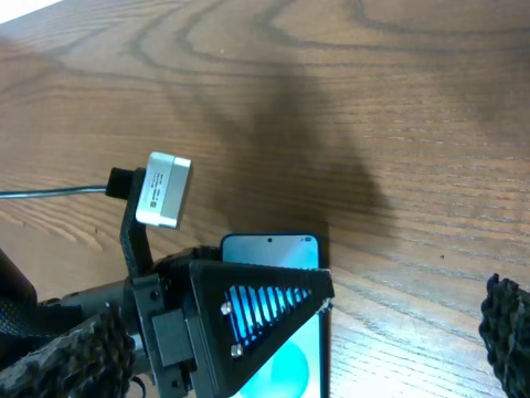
Q: Move the end effector until it points at the phone at (290,377) — how far in each direction, sideways and vertical, in cm?
A: Left by 0.2 cm, down by 15.0 cm.
Q: What's the camera's distance to the phone at (290,377), in cm?
A: 25.3 cm.
